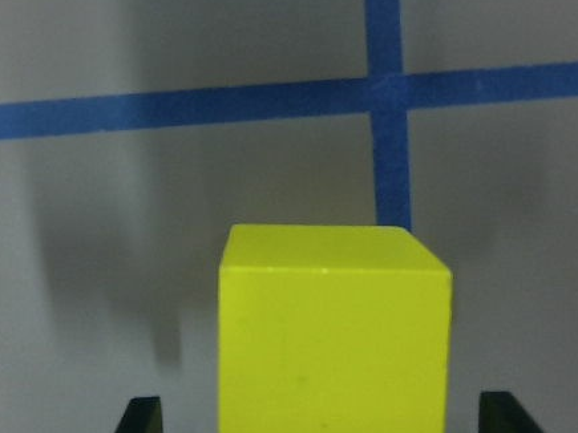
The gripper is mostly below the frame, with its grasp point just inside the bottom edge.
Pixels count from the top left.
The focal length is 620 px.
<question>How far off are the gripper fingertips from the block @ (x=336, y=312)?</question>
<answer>roughly 1.7 in</answer>
